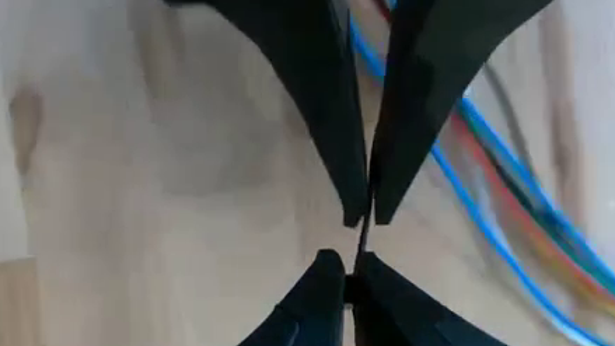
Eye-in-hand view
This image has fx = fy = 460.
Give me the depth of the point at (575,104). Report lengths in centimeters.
approx. 15.6 cm
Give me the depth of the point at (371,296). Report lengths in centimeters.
approx. 8.0 cm
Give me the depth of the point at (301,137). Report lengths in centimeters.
approx. 15.0 cm
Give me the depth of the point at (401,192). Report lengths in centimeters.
approx. 11.5 cm
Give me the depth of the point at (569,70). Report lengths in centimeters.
approx. 15.7 cm
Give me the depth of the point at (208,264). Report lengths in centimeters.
approx. 14.7 cm
